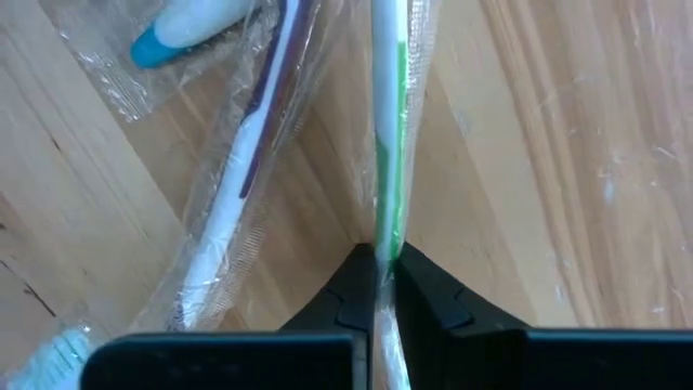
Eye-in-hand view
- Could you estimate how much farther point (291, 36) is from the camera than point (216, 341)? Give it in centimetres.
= 5.3
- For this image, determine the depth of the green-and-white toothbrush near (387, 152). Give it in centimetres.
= 9.2
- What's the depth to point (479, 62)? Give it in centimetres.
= 9.3
